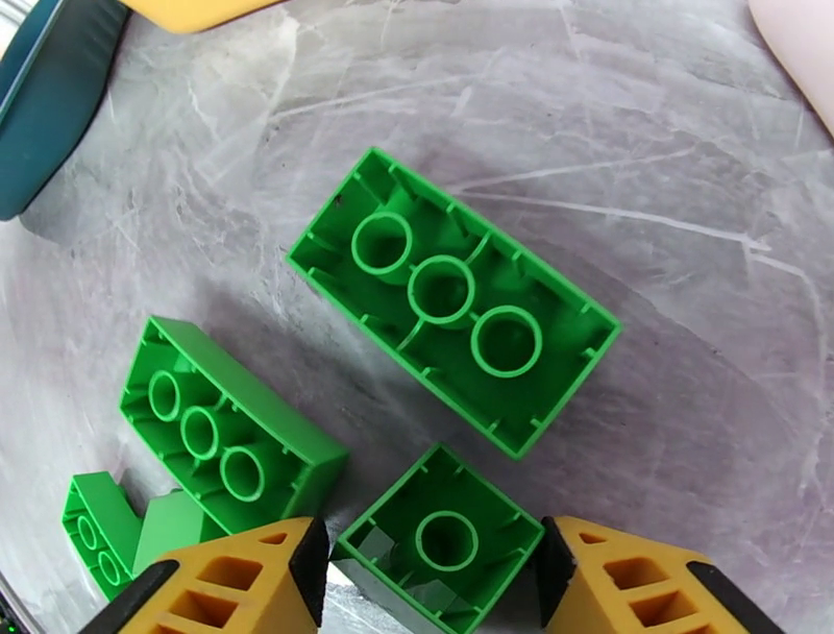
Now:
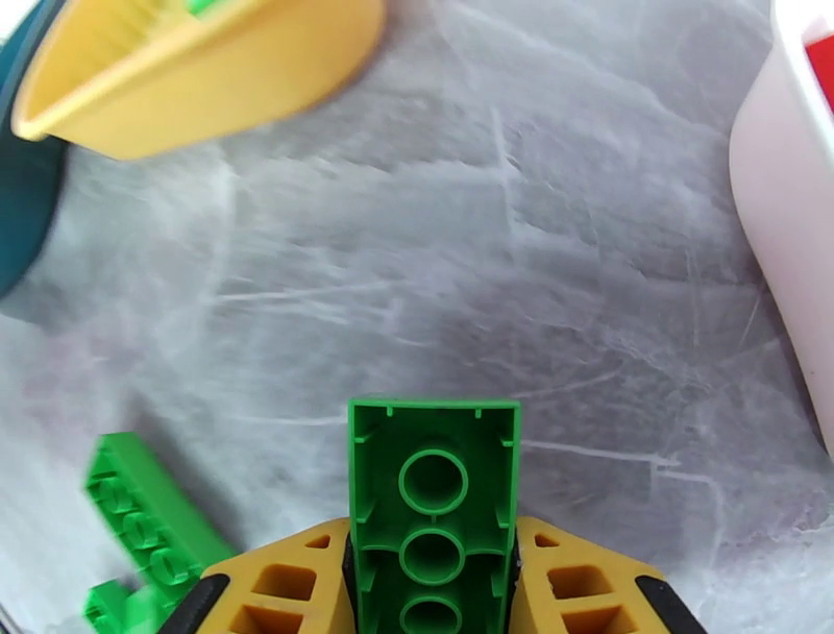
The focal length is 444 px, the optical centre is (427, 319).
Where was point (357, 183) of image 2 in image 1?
[423, 13]
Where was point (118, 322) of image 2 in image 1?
[160, 169]
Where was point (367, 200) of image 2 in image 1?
[434, 23]
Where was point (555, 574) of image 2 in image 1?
on the gripper
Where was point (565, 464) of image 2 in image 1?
[658, 236]
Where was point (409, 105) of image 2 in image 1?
out of view
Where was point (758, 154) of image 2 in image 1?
out of view
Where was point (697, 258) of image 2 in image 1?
[740, 72]
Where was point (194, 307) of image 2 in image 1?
[249, 129]
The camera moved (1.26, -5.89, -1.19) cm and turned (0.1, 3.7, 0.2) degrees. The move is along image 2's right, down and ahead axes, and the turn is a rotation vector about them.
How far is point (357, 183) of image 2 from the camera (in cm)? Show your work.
Same point in image 1: (423, 13)
Lens distortion: too large to triangulate
Estimated depth ≈ 13.0 cm
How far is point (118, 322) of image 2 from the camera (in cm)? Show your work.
Same point in image 1: (160, 169)
Lens distortion: too large to triangulate
Estimated depth ≈ 14.5 cm
